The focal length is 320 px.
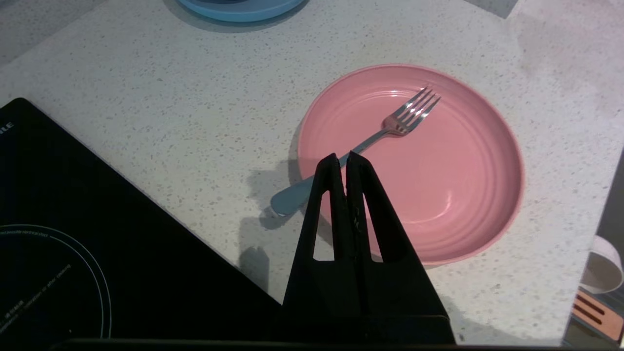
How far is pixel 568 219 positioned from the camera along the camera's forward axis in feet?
0.91

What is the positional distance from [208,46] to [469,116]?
0.891ft

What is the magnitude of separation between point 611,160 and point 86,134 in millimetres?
491

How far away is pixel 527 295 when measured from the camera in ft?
0.83

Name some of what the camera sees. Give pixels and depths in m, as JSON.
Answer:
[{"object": "silver metal fork", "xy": [380, 134], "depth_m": 0.288}, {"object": "speckled white counter", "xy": [171, 112], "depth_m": 0.297}]

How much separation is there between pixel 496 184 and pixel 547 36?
214 millimetres

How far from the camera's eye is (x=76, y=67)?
31.1 cm

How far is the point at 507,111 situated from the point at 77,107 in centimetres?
41.5

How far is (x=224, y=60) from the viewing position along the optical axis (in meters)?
0.32

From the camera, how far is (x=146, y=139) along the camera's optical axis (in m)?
0.28

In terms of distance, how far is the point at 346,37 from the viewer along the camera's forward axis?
0.34 meters

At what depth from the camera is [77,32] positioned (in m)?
0.33

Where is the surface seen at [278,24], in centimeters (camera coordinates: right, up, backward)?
(-3.3, 17.0, -34.3)

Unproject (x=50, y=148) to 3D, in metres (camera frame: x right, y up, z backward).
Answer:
(-0.227, 0.028, -0.278)

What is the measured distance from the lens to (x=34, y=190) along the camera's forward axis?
0.26m
